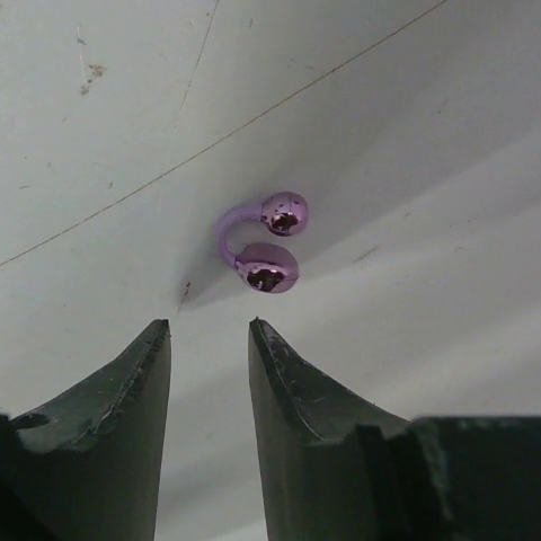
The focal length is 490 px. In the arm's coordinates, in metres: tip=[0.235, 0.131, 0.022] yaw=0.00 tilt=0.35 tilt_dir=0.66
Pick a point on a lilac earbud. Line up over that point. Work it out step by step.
Lilac earbud: pixel (264, 264)
Spot straight below the gripper: (197, 299)
Error right in the picture ≈ 0.018 m
Error up in the picture ≈ 0.019 m
Picture right, in the arm's axes = (cos(yaw), sin(yaw)) = (cos(0.00), sin(0.00)) = (1.000, 0.000)
Picture up, in the arm's axes = (-sin(yaw), cos(yaw)) = (0.000, 1.000)
Move = error right · picture right + error up · picture up = 0.018 · (1.000, 0.000) + 0.019 · (0.000, 1.000) = (0.018, 0.019) m
New position = tip + move = (0.235, 0.131) + (0.018, 0.019) = (0.253, 0.150) m
Length of the move = √(0.018² + 0.019²) = 0.026 m
Lined up before the move (within 0.02 m)? 0.026 ≥ 0.02, so no
